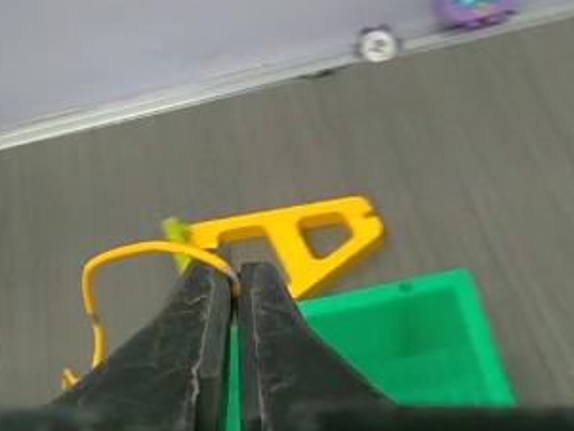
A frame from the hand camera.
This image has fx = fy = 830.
I'd like the distance from the camera to the surface at 205,201. [centimeters]
60cm

How far off is the surface at 42,330 from whoever took this picture, in centimeters?
55cm

The surface at 4,241 — depth, in centimeters?
60cm

